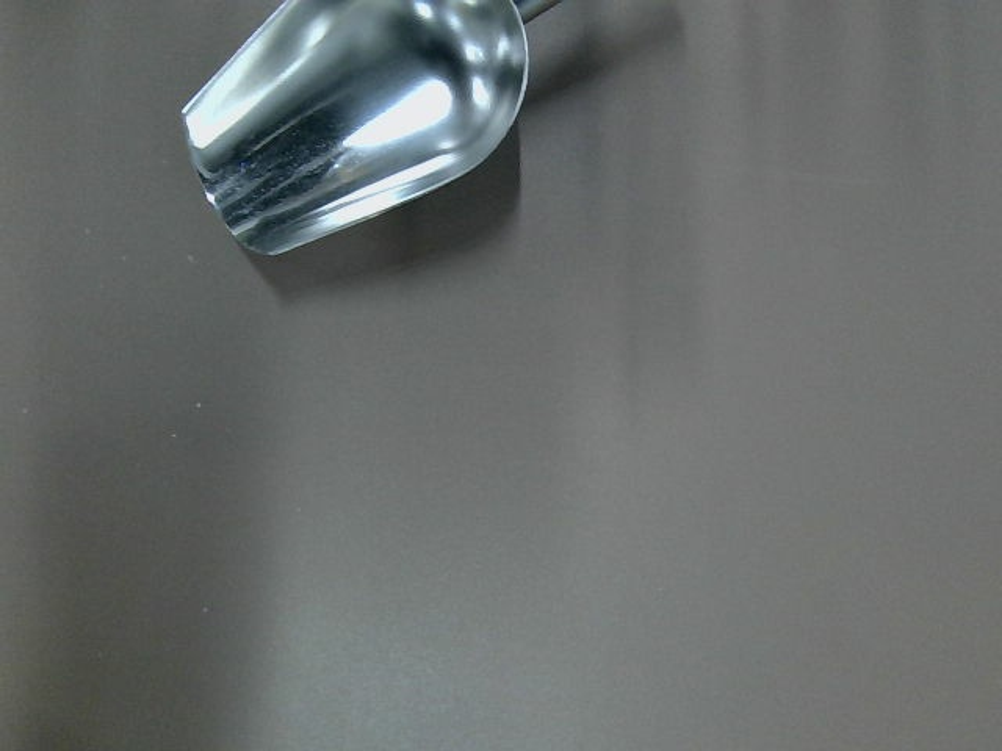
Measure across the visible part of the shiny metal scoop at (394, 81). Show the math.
True span ≈ 14.5 cm
Endpoints: (195, 162), (523, 30)
Apparent span = √((523 - 195)² + (162 - 30)²) = 354 px
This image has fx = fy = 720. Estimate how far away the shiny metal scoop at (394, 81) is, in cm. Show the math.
Depth = focal length × true span / apparent span = 720 × 14.5 / 354 = 29.5 cm
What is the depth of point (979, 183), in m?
0.352
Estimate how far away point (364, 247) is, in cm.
32.1
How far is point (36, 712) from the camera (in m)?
0.302
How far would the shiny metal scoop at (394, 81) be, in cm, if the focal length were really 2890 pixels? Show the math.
Depth = focal length × true span / apparent span = 2890 × 14.5 / 354 = 118.4 cm
